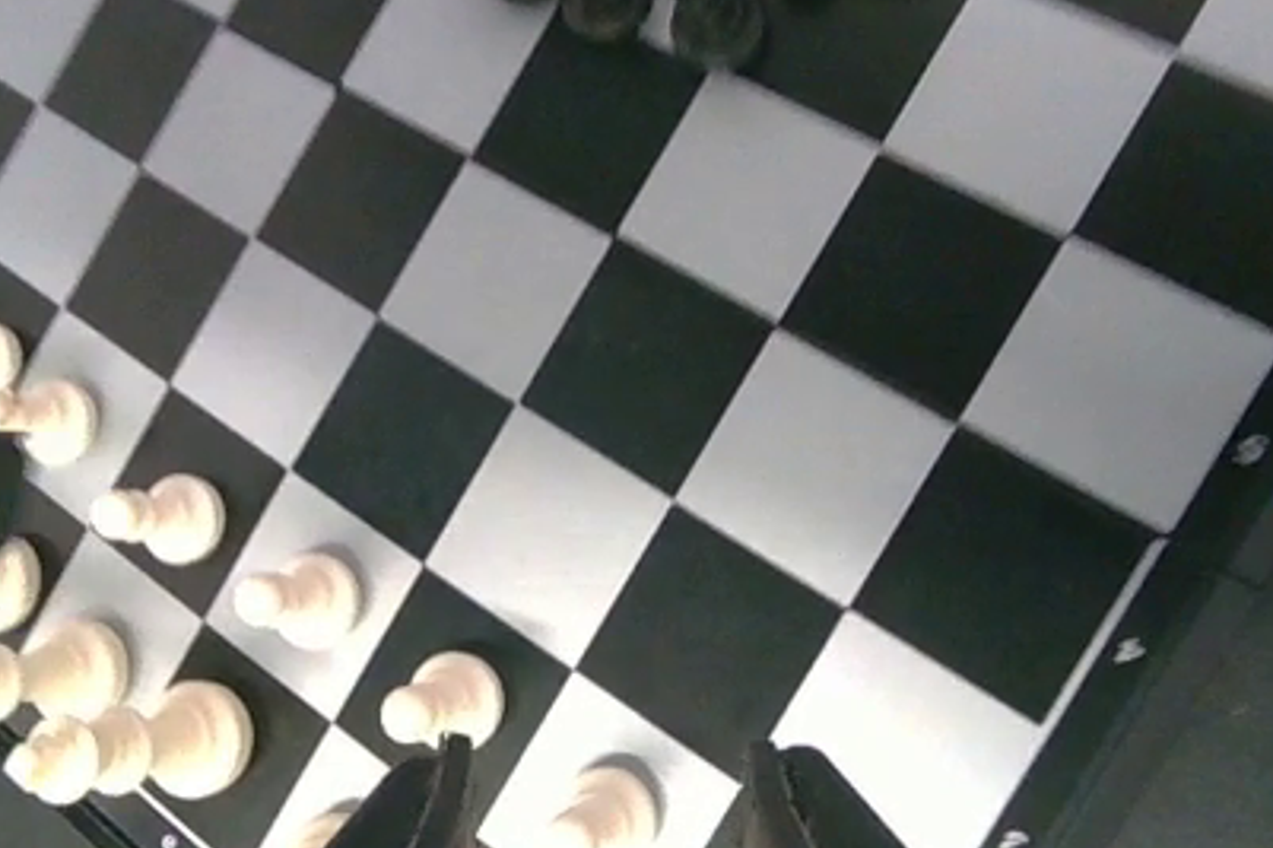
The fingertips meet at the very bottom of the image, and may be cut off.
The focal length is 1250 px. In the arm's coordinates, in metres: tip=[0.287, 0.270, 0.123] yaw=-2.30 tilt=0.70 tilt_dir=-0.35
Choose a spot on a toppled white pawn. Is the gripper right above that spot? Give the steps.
Toppled white pawn: at (312, 601)
Where the gripper would land: (799, 721)
Gap right in the picture ~ -0.078 m
Gap up in the picture ~ 0.019 m
Picture right, in the arm's axes = (cos(yaw), sin(yaw)) = (cos(-2.30), sin(-2.30)) = (-0.666, -0.746)
Picture up, in the arm's axes = (-sin(yaw), cos(yaw)) = (0.746, -0.666)
Move = gap right * picture right + gap up * picture up = -0.078 * (-0.666, -0.746) + 0.019 * (0.746, -0.666) = (0.066, 0.046) m
New position = tip + move = (0.287, 0.270) + (0.066, 0.046) = (0.353, 0.316) m
Length of the move = sqrt(0.066**2 + 0.046**2) = 0.080 m
Lined up (within 0.02 m)? 0.080 >= 0.02, so no
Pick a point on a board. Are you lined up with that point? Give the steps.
Board: at (820, 398)
Where the gripper would land: (799, 721)
Gap right in the picture ~ 0.005 m
Gap up in the picture ~ 0.049 m
Picture right, in the arm's axes = (cos(yaw), sin(yaw)) = (cos(-2.30), sin(-2.30)) = (-0.666, -0.746)
Picture up, in the arm's axes = (-sin(yaw), cos(yaw)) = (0.746, -0.666)
Move = gap right * picture right + gap up * picture up = 0.005 * (-0.666, -0.746) + 0.049 * (0.746, -0.666) = (0.033, -0.036) m
New position = tip + move = (0.287, 0.270) + (0.033, -0.036) = (0.320, 0.234) m
Length of the move = sqrt(0.033**2 + (-0.036)**2) = 0.049 m
Lined up (within 0.02 m)? 0.049 >= 0.02, so no
